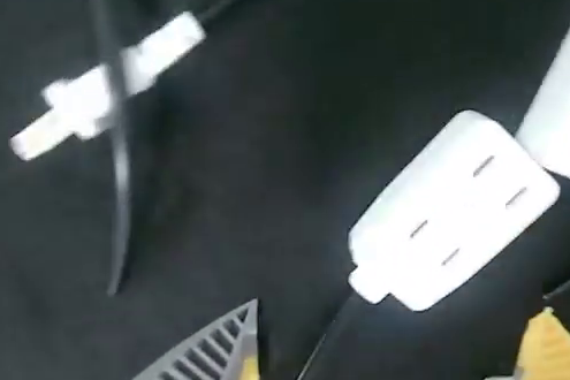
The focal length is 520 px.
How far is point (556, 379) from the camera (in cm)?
9.3
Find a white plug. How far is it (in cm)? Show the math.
Pixel: (472, 190)
Edge pixels: (365, 299), (518, 145)
Span in pixels = √((518 − 365)² + (299 − 145)²) = 217 px
Physical span ≈ 5.6 cm
Depth = focal length × physical span ÷ span in pixels = 520 × 5.6 ÷ 217 = 13.4 cm
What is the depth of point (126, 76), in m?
0.123
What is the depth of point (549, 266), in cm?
15.6
